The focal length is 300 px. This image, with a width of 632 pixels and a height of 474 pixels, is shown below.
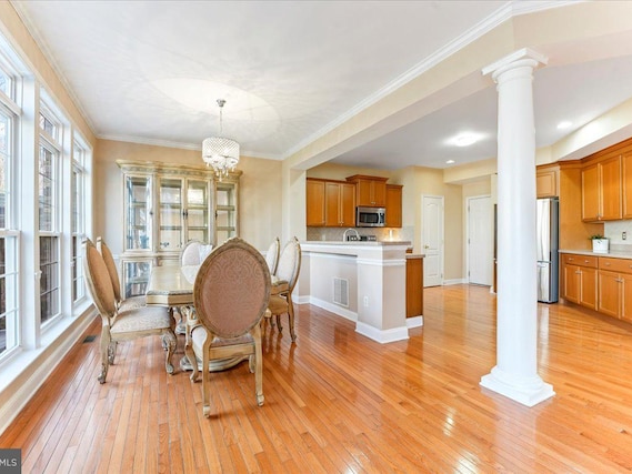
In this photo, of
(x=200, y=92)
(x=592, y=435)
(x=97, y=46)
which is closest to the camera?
(x=592, y=435)

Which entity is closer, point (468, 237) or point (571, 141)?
point (571, 141)

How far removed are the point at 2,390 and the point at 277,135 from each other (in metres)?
3.87

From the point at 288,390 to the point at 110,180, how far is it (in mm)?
4062

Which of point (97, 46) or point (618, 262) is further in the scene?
point (618, 262)

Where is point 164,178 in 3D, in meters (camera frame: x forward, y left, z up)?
(4.39, 2.29, 0.89)

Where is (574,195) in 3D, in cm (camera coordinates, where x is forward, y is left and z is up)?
(513, -420, 67)

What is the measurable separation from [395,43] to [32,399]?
3.66 metres

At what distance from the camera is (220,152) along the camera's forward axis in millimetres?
3144

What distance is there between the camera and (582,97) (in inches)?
133

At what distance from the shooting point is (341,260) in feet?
13.7

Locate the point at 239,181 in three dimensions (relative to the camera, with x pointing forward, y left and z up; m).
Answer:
(4.99, 1.31, 0.94)

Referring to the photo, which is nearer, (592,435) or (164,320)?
(592,435)

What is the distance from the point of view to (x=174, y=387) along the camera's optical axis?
2.15 m

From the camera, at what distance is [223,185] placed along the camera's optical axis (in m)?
4.88

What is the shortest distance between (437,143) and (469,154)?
3.70 feet

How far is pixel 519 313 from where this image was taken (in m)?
2.12

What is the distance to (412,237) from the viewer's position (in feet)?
22.2

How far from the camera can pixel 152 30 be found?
6.98 feet

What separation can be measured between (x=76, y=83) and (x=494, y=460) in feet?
14.3

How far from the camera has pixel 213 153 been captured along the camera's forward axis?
3.13 metres

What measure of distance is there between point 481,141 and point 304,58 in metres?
3.60

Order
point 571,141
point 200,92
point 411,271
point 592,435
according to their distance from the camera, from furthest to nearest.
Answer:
point 571,141 > point 411,271 > point 200,92 > point 592,435
